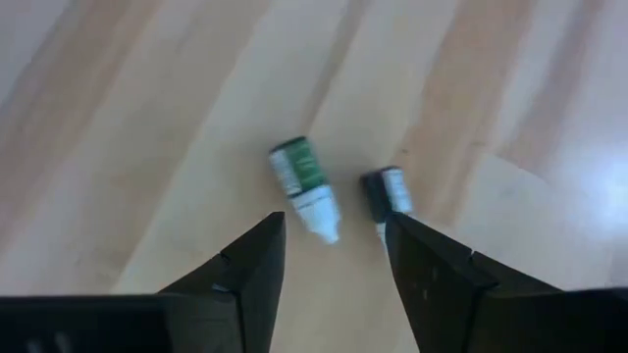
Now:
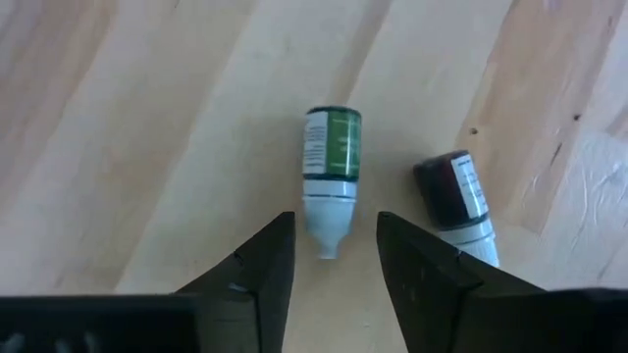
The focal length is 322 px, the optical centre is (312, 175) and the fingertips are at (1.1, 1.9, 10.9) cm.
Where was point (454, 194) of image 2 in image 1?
[387, 197]
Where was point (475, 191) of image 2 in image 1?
[402, 195]
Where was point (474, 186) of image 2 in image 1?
[401, 191]
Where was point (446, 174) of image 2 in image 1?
[382, 182]
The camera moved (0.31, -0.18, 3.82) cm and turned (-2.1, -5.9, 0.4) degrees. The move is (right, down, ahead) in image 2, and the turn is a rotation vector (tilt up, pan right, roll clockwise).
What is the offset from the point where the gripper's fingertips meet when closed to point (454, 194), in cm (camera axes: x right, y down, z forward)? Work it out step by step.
Same point in image 1: (387, 197)
Lens distortion: small
With the camera's turn undone = (387, 197) rotated by (2.1, 5.9, -0.4) degrees = (423, 185)
Shift in x = 423 - 454 = -31 px
Pixels from centre = 423 - 312 = 111 px
Depth = (focal length * move right - pixels from centre * move ahead) / shift = (322 * 0.31 - 111 * 3.82) / (-31) = (99.82 - 424.02) / (-31) = -324.2 / (-31) = 10.5 cm
Right of the camera = (x - centre x) * depth / focal length = (454 - 312) * 10.5 / 322 = 4.6 cm
Down from the camera = (y - centre y) * depth / focal length = (194 - 175) * 10.5 / 322 = 0.6 cm
From the fingertips = (right, down, depth) - fingertips = (4.6, 0.6, 10.5) - (1.1, 1.9, 10.9) = (3.5, -1.3, -0.4) cm
Between the fingers? maybe
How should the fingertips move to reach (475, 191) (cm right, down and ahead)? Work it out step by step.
Same point in image 1: (402, 195)
Lens distortion: small
With the camera's turn undone = (402, 195) rotated by (2.1, 5.9, -0.4) degrees = (439, 183)
Shift in x = 439 - 475 = -36 px
Pixels from centre = 439 - 312 = 127 px
Depth = (focal length * move right - pixels from centre * move ahead) / shift = (322 * 0.31 - 127 * 3.82) / (-36) = (99.82 - 485.14) / (-36) = -385.32 / (-36) = 10.7 cm
Right of the camera = (x - centre x) * depth / focal length = (475 - 312) * 10.7 / 322 = 5.4 cm
Down from the camera = (y - centre y) * depth / focal length = (191 - 175) * 10.7 / 322 = 0.5 cm
From the fingertips = (right, down, depth) - fingertips = (5.4, 0.5, 10.7) - (1.1, 1.9, 10.9) = (4.3, -1.4, -0.2) cm
Between the fingers? maybe
